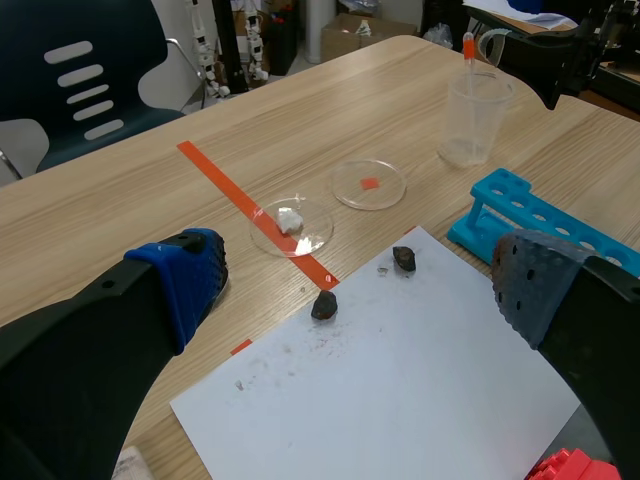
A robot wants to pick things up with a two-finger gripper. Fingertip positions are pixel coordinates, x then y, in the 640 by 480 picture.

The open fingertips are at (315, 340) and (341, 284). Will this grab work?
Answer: Yes

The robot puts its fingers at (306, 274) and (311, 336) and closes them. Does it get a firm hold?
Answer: No

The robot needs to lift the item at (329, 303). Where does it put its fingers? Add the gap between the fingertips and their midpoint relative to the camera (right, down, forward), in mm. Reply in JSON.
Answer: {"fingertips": [[305, 302], [346, 317]], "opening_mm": 41, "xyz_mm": [2, 57, 360]}

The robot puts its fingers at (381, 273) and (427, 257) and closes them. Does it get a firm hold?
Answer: Yes

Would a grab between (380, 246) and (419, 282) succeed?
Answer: Yes

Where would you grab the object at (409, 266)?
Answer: [[388, 272], [415, 253]]

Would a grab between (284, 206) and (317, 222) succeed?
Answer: No

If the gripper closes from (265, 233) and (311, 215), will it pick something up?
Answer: Yes

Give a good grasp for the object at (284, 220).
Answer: [[267, 225], [312, 221]]

